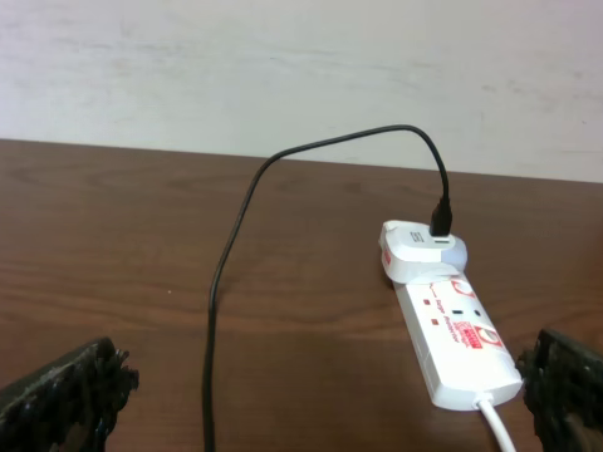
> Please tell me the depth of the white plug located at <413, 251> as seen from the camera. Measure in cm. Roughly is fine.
That's 34 cm.
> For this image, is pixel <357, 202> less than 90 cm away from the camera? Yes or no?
yes
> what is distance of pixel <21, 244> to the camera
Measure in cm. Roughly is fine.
About 40 cm from the camera.
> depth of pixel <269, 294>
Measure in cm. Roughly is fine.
Its depth is about 36 cm.
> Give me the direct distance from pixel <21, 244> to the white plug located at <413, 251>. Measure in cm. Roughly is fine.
Somewhere around 37 cm.
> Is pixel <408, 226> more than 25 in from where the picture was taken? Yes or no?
no
